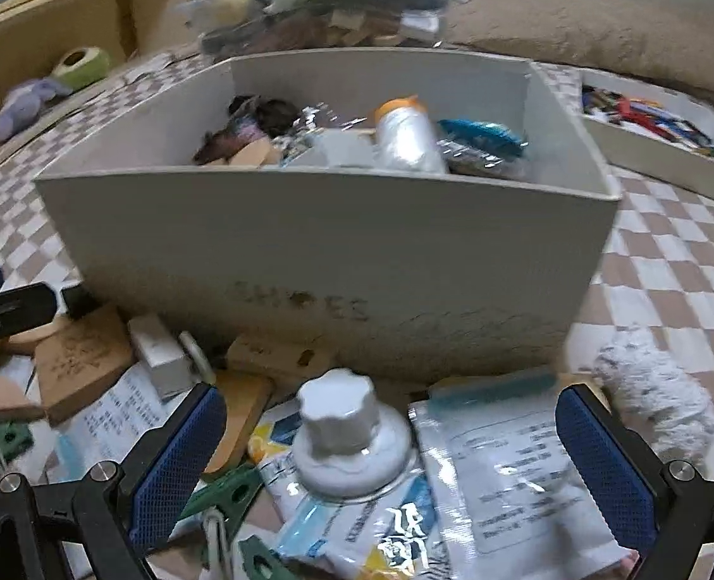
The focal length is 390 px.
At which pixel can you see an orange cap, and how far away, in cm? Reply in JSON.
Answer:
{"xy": [398, 104], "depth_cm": 24.9}

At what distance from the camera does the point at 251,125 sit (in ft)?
1.000

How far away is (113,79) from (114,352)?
0.850m

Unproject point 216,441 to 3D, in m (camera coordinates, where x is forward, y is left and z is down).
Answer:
(0.102, 0.041, 0.044)

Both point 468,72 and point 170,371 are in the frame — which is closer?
point 170,371

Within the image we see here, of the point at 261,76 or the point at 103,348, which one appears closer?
the point at 103,348

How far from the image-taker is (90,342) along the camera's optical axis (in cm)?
20.7

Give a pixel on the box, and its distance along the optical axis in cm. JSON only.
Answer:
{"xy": [326, 244], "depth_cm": 14.4}

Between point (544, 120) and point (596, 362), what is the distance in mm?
162

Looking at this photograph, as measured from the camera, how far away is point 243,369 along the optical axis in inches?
7.43

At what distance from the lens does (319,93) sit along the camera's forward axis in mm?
350

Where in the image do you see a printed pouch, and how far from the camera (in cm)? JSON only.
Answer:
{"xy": [389, 542], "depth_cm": 11.8}

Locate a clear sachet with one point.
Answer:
(516,491)

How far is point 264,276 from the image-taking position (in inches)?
6.52

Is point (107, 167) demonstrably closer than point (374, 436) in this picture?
No

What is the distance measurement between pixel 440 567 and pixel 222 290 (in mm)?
151

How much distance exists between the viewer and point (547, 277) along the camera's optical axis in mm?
129

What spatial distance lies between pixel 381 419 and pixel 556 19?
944mm

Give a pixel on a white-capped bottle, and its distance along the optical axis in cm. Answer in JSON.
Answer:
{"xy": [341, 440], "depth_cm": 13.6}

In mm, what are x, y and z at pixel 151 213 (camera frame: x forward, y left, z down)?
(158, 94, -34)

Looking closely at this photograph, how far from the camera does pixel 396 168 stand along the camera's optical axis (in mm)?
207

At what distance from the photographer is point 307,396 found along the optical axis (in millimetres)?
141
